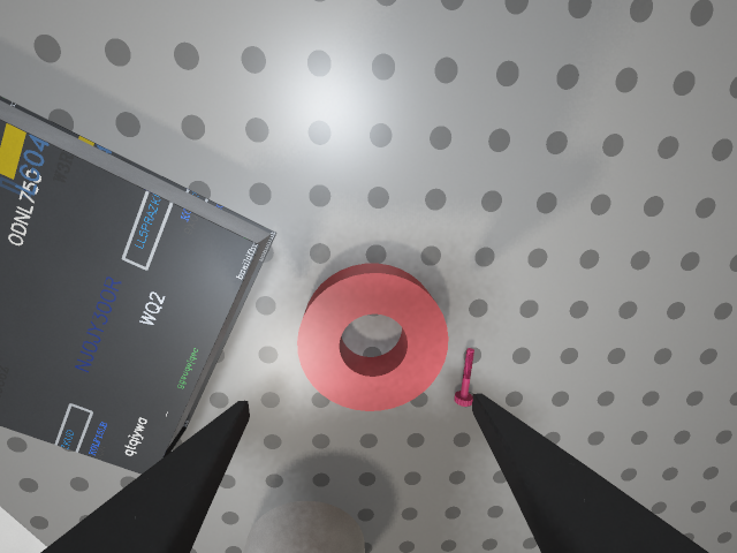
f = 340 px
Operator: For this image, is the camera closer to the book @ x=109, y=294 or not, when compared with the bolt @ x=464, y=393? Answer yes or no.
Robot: Yes
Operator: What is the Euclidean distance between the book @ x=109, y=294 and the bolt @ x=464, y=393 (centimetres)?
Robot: Approx. 16.9 centimetres
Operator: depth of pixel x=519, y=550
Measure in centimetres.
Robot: Approx. 22.5 centimetres
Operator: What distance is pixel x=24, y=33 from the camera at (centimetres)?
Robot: Approx. 13.6 centimetres
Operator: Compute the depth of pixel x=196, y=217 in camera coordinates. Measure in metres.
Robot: Approx. 0.126 metres
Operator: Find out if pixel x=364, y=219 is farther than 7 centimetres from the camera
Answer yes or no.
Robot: Yes
